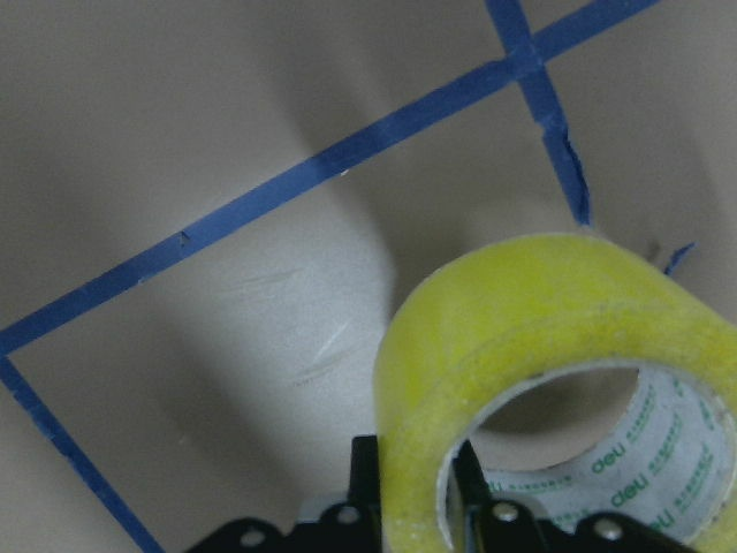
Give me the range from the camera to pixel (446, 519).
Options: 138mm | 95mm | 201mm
138mm
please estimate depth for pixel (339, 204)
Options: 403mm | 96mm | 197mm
197mm
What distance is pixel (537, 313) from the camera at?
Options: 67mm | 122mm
122mm
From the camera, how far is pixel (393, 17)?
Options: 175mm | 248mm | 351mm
175mm
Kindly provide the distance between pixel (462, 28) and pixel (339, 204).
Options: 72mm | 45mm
72mm
